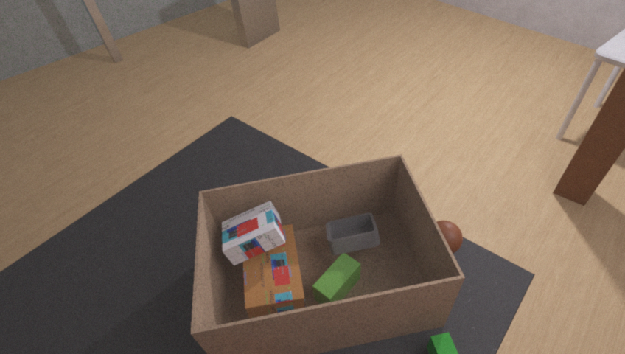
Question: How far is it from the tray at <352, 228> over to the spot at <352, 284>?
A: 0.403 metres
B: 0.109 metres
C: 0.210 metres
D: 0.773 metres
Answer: B: 0.109 metres

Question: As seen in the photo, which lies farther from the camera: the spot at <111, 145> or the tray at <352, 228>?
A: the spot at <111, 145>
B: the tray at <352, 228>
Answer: A: the spot at <111, 145>

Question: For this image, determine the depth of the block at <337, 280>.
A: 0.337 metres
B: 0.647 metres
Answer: B: 0.647 metres

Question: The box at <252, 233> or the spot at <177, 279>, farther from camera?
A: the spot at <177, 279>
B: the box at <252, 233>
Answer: A: the spot at <177, 279>

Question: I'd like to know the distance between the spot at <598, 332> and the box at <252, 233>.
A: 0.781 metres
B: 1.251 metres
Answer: B: 1.251 metres

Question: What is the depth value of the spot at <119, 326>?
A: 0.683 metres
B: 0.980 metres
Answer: A: 0.683 metres

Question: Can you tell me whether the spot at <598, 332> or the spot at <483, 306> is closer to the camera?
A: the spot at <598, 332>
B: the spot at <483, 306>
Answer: B: the spot at <483, 306>

